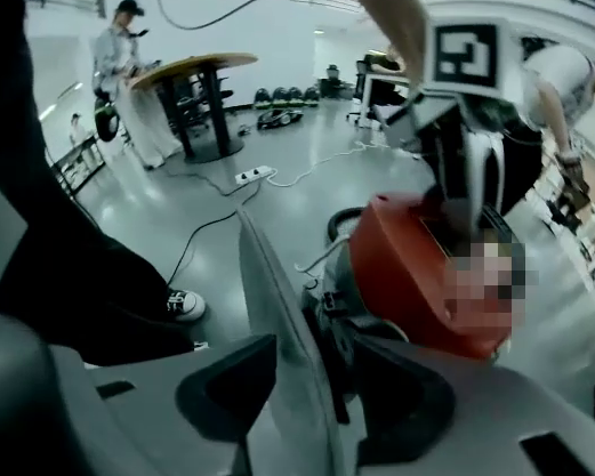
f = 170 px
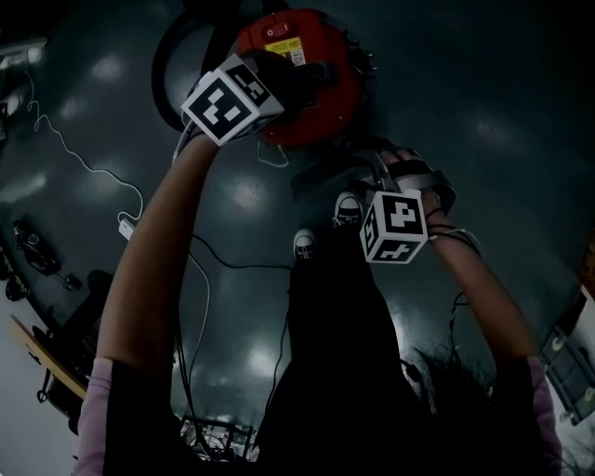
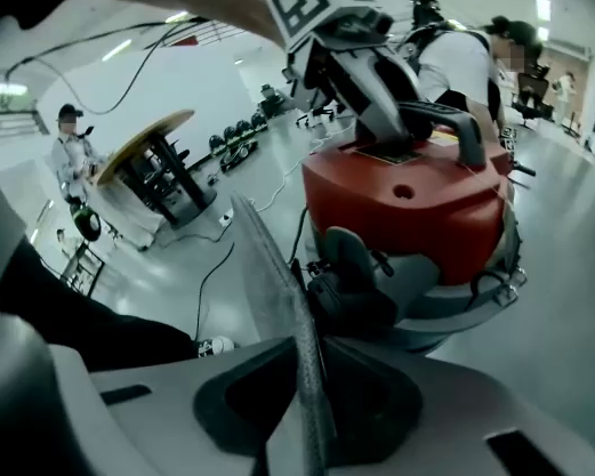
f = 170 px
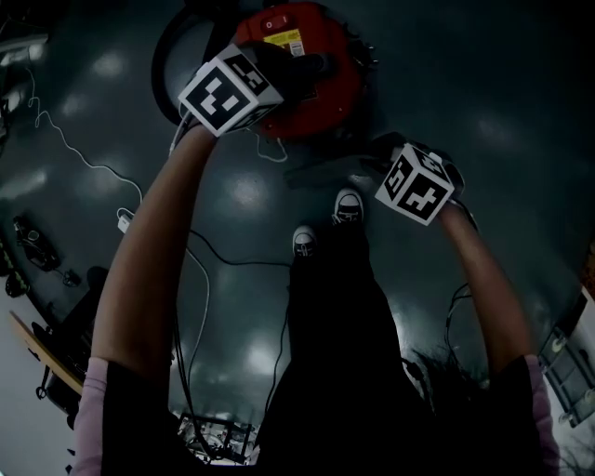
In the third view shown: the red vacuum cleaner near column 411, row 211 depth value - 3.4 inches
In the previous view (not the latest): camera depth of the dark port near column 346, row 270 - 4.3 inches
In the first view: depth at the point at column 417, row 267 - 4.4 inches
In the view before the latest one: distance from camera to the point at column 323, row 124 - 90.4 inches
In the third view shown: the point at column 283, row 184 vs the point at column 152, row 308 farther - The point at column 283, row 184
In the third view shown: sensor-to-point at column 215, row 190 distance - 66.1 inches
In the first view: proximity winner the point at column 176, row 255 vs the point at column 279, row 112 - The point at column 176, row 255
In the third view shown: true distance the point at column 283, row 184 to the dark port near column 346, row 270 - 46.9 inches
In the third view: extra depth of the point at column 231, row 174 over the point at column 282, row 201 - 33.3 inches
